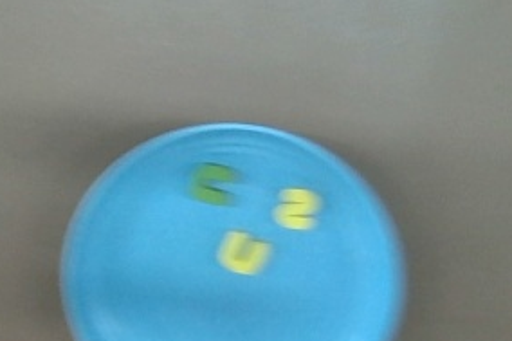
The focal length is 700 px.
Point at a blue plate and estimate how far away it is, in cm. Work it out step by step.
Location: (233, 267)
Opposite edges: (62, 280), (402, 280)
Span in the image = 402 - 62 = 340 px
Physical span ≈ 20.2 cm
Distance from the camera = focal length × physical span / span in the image = 700 × 20.2 / 340 = 41.6 cm
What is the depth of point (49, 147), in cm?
43.1
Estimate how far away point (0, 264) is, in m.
0.46
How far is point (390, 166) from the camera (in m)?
0.41
